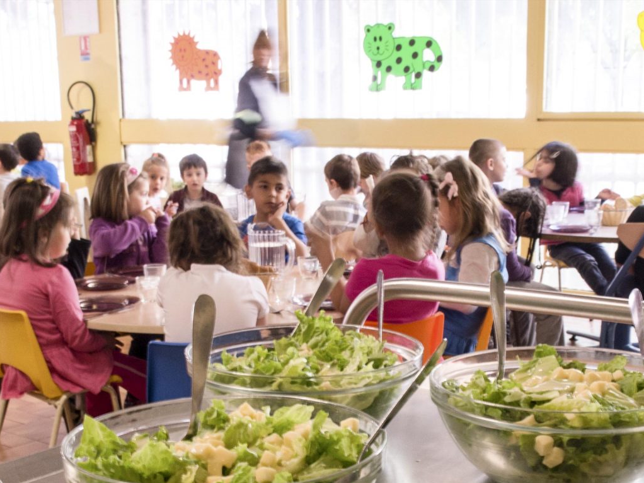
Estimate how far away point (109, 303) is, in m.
3.07
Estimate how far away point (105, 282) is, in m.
3.45
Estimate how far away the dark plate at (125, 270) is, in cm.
381.2
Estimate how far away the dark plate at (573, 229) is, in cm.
435.2
